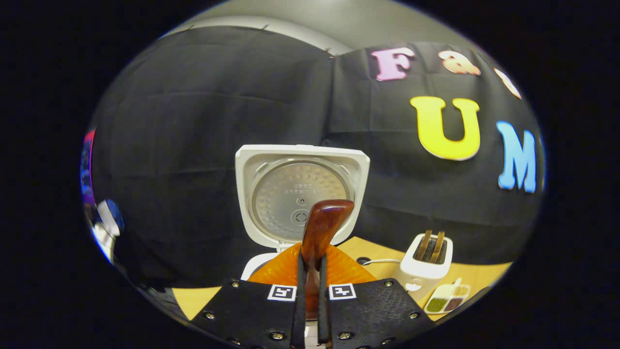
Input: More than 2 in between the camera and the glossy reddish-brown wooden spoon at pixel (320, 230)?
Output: yes
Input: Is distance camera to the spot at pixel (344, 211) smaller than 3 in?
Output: no
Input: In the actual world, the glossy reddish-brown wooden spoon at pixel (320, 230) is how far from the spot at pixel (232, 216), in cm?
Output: Roughly 70.8 cm.
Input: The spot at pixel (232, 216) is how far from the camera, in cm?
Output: Looks like 65.9 cm.
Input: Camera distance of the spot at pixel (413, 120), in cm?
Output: Looks like 58.3 cm.
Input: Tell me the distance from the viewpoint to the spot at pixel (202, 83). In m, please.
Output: 0.453 m from the camera.
